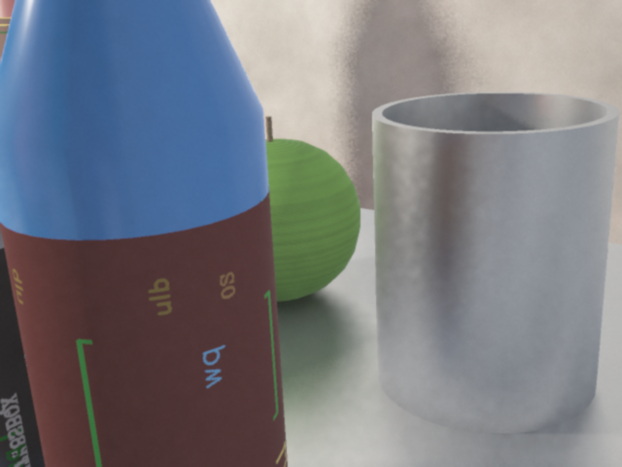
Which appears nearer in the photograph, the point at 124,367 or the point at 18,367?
the point at 124,367

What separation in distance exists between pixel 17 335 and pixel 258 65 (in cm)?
49.3

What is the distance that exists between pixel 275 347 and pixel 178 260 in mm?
34

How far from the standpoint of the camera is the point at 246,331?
0.455ft

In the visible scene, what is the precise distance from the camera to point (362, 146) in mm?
602

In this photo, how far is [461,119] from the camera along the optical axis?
0.855 ft

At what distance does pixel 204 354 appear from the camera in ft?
0.436

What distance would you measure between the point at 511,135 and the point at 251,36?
1.538 ft

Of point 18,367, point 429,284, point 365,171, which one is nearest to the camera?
point 18,367

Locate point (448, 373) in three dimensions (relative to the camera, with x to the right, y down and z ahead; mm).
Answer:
(40, 41, 220)

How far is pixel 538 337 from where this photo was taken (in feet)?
0.697

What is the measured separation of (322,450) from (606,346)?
0.116 meters

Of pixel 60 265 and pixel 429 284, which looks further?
pixel 429 284

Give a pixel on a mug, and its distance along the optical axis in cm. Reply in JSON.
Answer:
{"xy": [492, 255], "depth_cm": 20.5}

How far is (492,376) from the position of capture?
21.6cm

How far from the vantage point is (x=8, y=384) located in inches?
6.72

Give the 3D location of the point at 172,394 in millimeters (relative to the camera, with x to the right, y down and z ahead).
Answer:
(-24, 28, 132)

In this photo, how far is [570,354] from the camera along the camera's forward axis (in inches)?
8.62
